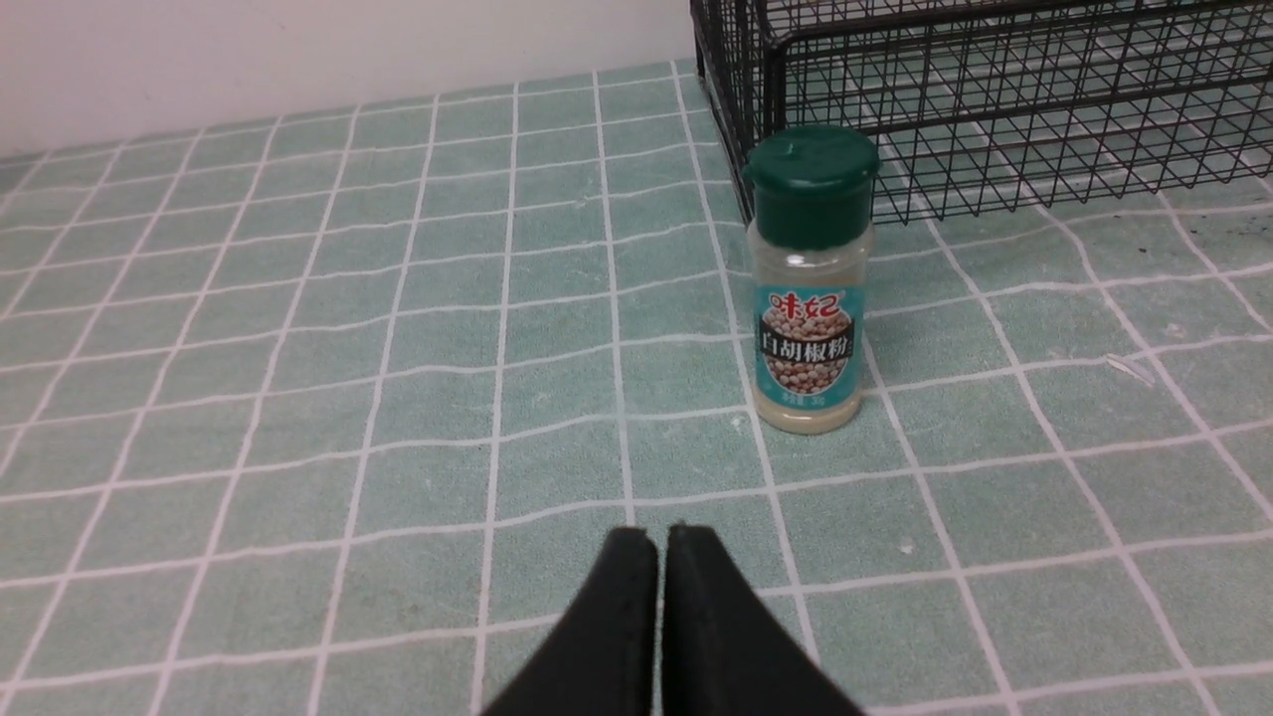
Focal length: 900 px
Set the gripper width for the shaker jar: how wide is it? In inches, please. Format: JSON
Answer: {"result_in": 1.3}
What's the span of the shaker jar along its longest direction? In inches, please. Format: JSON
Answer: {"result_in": 4.0}
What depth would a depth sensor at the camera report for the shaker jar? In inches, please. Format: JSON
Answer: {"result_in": 10.5}
